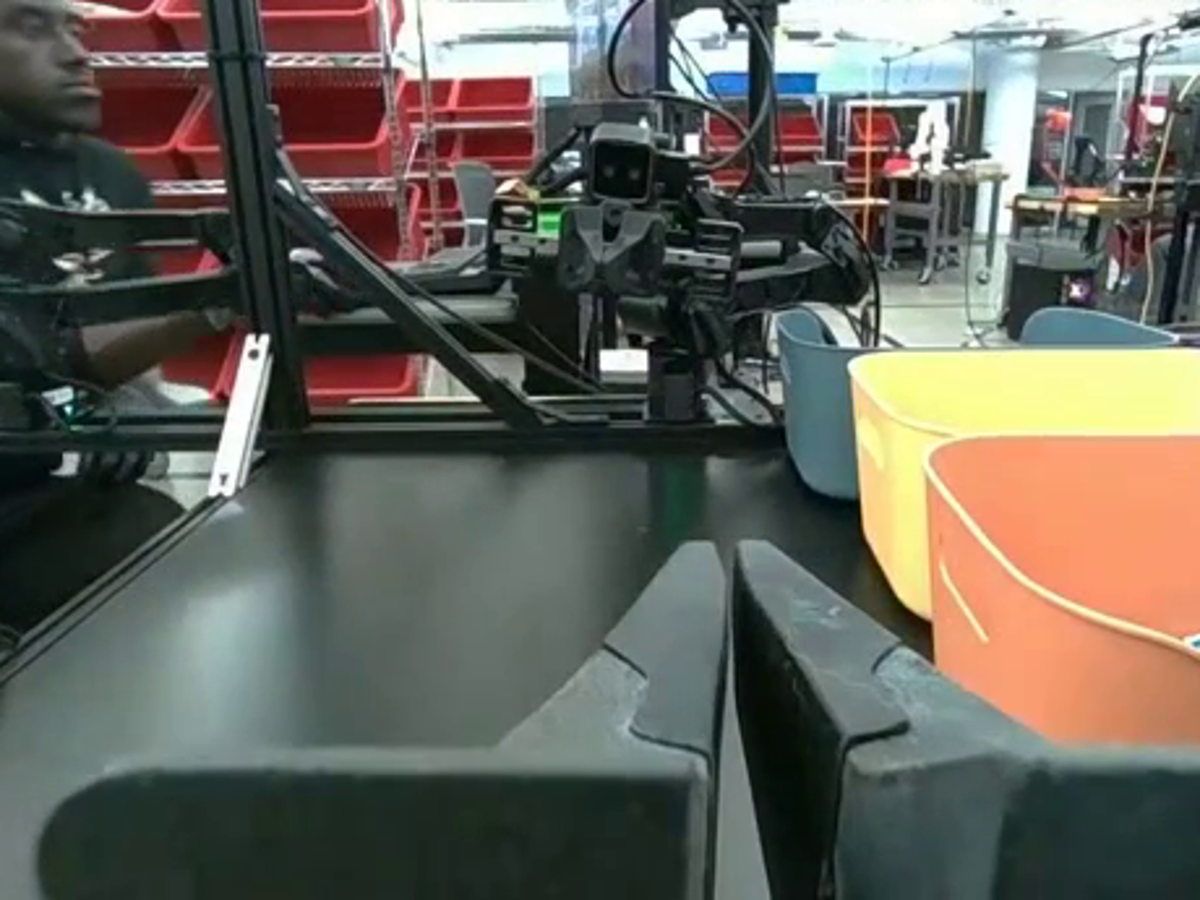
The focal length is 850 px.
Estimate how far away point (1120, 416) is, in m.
0.583
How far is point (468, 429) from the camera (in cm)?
77.6
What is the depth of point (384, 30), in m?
2.170
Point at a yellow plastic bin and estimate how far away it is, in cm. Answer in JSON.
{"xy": [958, 392], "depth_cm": 58.1}
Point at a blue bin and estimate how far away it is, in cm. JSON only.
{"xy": [1063, 324], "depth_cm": 72.8}
